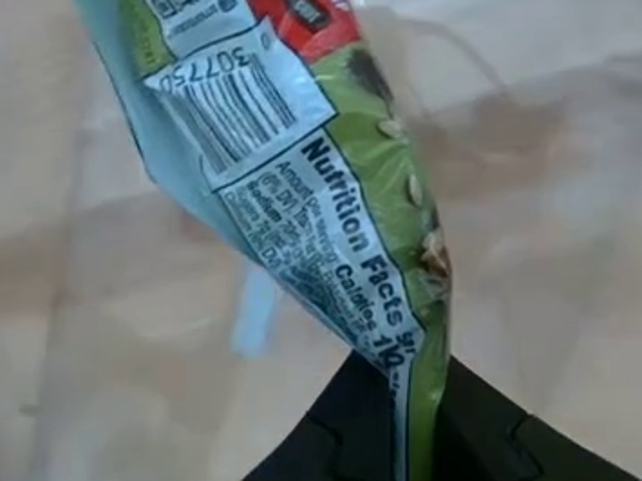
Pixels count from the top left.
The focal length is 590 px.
Q1. Please report the distance between the lens and the green-wrapped granola bar located at (293, 141). [cm]
A1. About 7.8 centimetres

Q2. closer one? the surface at (550, 340) / the surface at (342, 203)
A2. The surface at (342, 203)

Q3. The surface at (331, 288) — depth, in cm?
A3. About 8.0 centimetres

Q4. Would you say the surface at (60, 272) is behind the surface at (449, 380), depth-wise, from the camera's view? (yes/no)
A4. Yes

Q5. Between the surface at (342, 203) and the green-wrapped granola bar located at (293, 141), how far is it, in cm?
A5. About 1.0 centimetres

Q6. camera to the surface at (351, 451) distance pls
[cm]
A6. About 6.5 centimetres

Q7. Depth of the surface at (433, 37) from the viewer, in cm?
A7. About 15.3 centimetres

